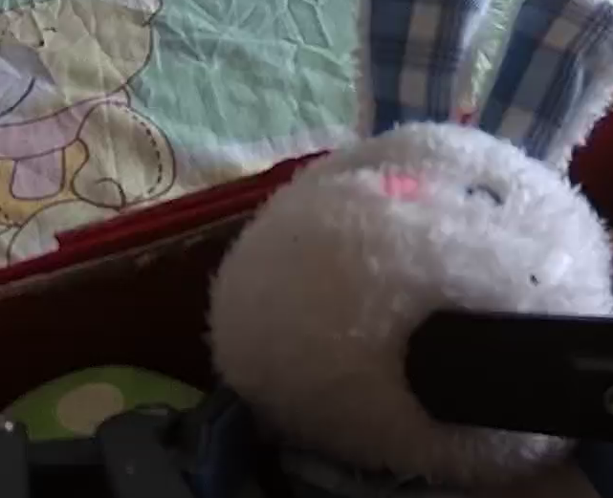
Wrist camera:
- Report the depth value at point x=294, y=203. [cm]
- roughly 12.2 centimetres
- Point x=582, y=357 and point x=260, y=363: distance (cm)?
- roughly 5.5 centimetres
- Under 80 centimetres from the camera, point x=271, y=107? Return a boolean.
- true
